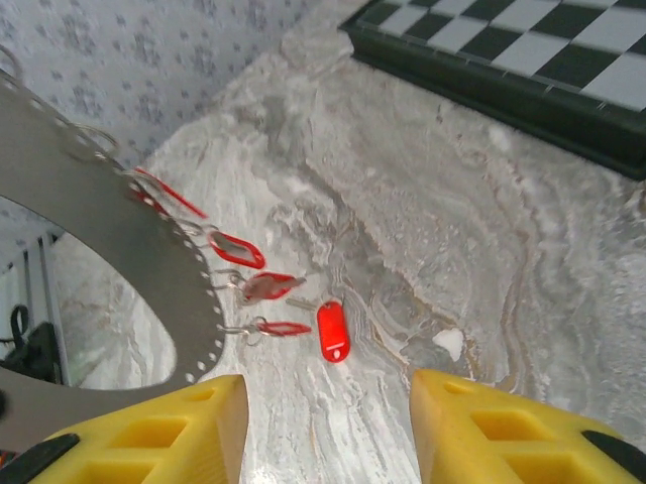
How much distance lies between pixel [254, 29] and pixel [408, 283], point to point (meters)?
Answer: 0.555
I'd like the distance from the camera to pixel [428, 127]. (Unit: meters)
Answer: 0.372
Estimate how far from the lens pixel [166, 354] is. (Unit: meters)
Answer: 0.366
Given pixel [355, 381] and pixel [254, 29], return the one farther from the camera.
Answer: pixel [254, 29]
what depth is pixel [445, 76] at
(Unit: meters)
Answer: 0.360
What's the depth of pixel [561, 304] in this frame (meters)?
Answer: 0.241
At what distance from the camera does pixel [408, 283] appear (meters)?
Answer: 0.295
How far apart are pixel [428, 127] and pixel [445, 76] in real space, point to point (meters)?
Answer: 0.048
